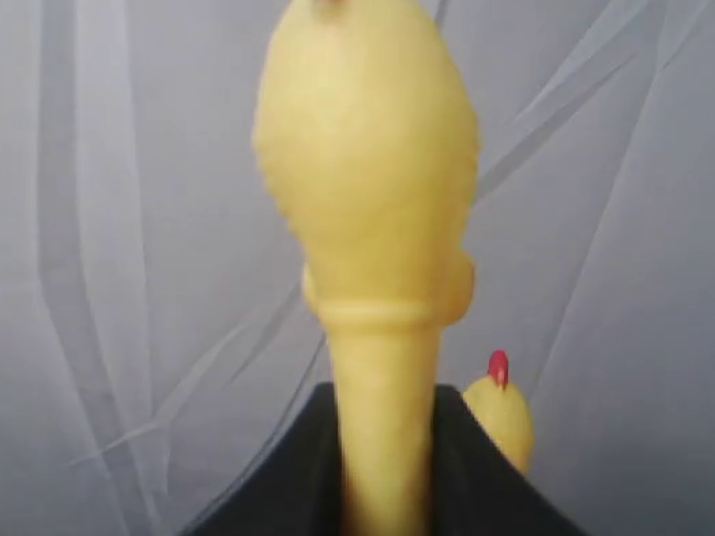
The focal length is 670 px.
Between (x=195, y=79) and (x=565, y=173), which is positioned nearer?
(x=195, y=79)

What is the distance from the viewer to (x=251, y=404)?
440 millimetres

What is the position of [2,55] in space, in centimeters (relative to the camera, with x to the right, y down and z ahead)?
(-16.1, -9.7, 31.1)

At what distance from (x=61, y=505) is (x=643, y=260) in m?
0.429

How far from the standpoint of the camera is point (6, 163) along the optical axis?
1.115ft

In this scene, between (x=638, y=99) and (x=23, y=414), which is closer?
(x=638, y=99)

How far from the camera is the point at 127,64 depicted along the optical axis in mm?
314

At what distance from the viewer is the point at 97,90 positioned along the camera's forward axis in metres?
0.320

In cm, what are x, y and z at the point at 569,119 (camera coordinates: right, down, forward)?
(11.6, -8.1, 36.0)

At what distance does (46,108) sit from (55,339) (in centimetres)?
14.4

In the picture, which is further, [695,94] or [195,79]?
[695,94]

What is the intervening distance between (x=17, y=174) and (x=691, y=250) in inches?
15.24

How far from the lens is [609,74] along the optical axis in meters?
0.349

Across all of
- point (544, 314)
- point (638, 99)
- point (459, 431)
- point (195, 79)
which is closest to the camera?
point (459, 431)

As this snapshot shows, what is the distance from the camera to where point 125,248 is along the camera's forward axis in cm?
36.8

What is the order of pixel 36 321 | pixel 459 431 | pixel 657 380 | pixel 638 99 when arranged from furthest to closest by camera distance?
pixel 657 380
pixel 36 321
pixel 638 99
pixel 459 431

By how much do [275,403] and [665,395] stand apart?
0.277 m

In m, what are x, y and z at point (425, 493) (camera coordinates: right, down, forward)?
(0.010, 0.034, 0.102)

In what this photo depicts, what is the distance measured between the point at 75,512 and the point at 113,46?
1.118 feet

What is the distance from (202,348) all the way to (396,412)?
33.0cm

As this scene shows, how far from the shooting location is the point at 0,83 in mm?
318

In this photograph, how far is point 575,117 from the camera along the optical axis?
1.181 feet

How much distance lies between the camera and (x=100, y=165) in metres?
0.341
